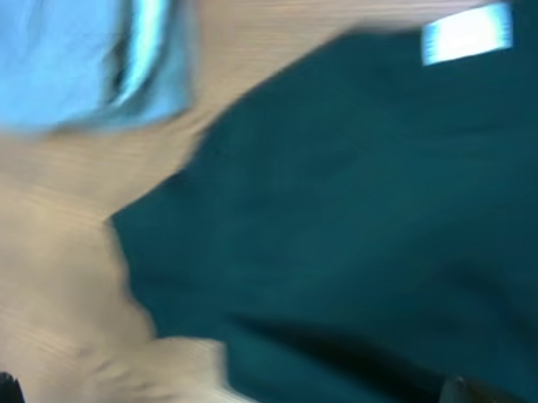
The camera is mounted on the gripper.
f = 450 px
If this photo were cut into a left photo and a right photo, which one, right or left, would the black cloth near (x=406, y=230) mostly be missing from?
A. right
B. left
B.

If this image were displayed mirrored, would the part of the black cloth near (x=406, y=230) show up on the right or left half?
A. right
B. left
B.

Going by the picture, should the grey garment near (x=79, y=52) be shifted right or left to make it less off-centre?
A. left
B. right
B.

